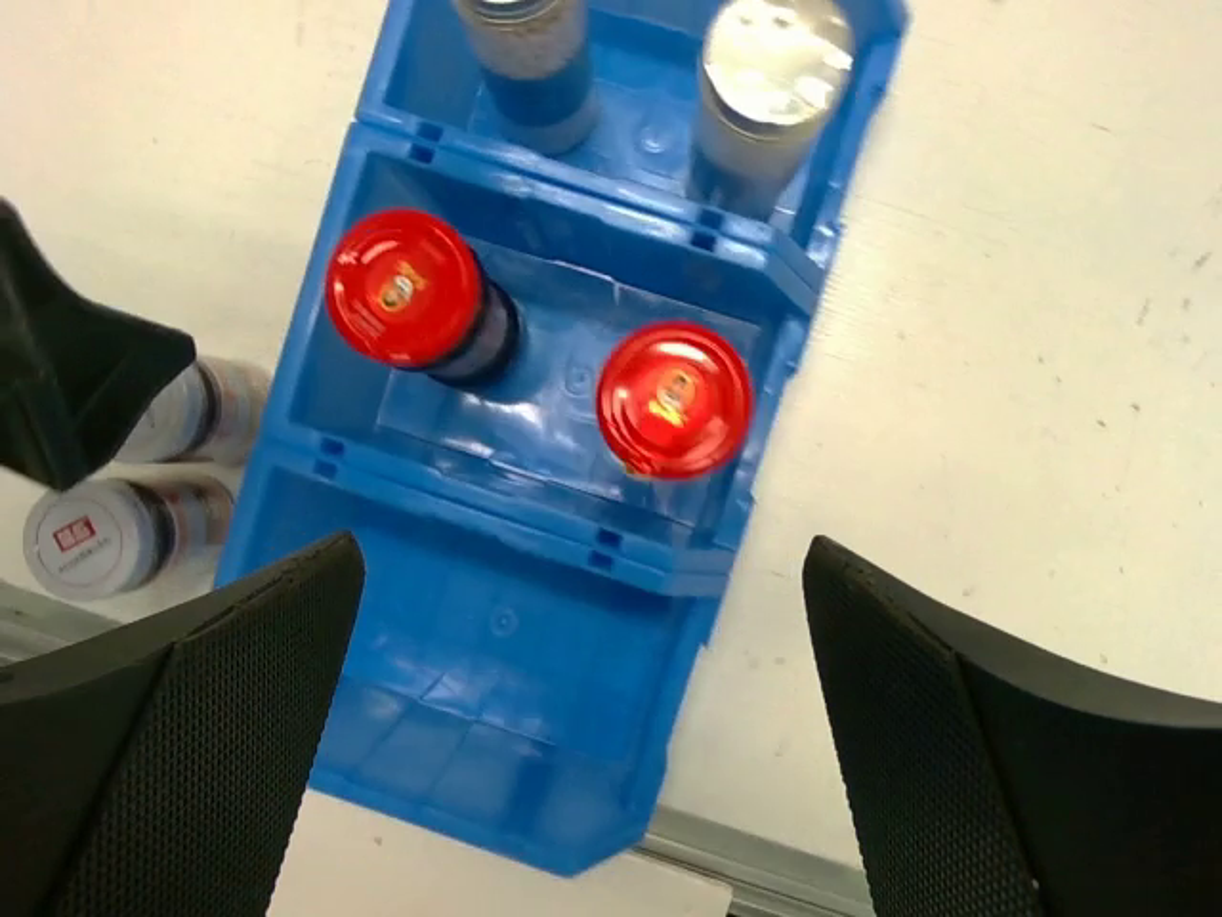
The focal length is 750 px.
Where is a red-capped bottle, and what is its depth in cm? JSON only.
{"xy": [676, 383], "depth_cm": 30.8}
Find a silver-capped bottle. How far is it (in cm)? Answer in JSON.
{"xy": [778, 56], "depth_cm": 28.8}
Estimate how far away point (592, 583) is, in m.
0.45
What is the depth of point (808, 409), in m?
0.44
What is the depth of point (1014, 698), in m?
0.07
